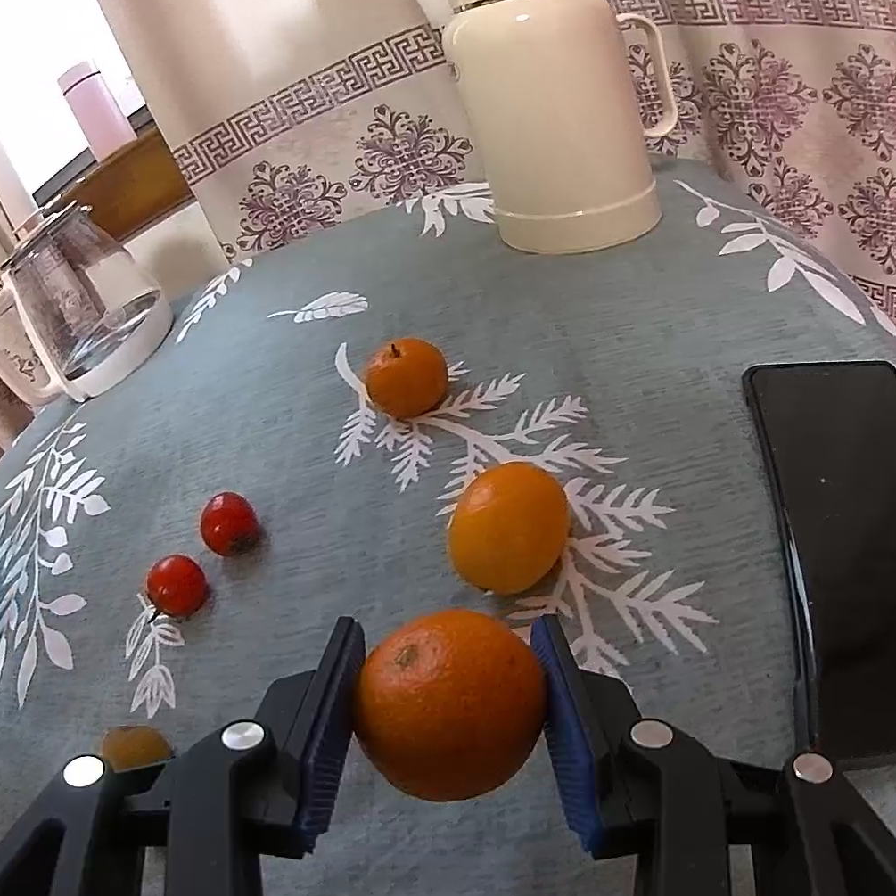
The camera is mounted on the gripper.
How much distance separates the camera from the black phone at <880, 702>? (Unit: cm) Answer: 10.6 cm
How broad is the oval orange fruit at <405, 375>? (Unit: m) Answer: 0.040 m
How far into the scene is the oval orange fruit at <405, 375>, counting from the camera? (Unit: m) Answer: 0.250 m
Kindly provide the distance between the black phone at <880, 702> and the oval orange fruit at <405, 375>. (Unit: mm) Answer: 228 mm
